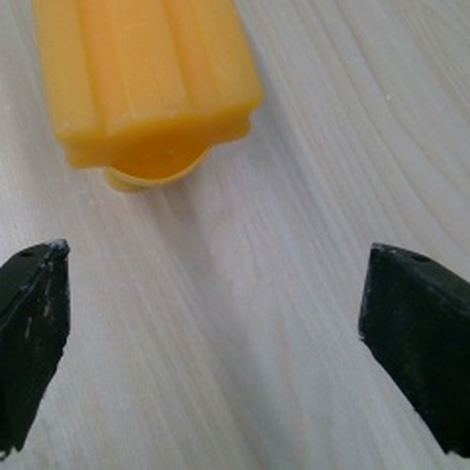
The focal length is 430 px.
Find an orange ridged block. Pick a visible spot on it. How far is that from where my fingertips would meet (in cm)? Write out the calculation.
Where the fingertips would meet: at (207, 259), depth ~ 11.2 cm
Orange ridged block: at (151, 83), depth ~ 14.1 cm
Ahead = object depth - fingertip depth = 14.1 - 11.2 = 2.9 cm
Right of the fingertips ~ -1.6 cm
Down from the fingertips ~ -5.7 cm
Distance = sqrt(ahead**2 + right**2 + down**2) = sqrt(2.9**2 + (-1.6)**2 + (-5.7)**2) = 6.6 cm
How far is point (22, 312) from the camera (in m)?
0.073
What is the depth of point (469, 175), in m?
0.232
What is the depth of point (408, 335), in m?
0.082
